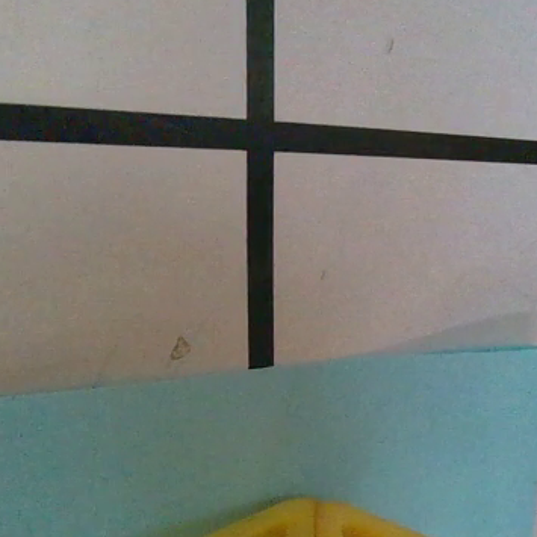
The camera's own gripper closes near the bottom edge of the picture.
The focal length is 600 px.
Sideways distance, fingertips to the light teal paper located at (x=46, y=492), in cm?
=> Left: 3.3 cm
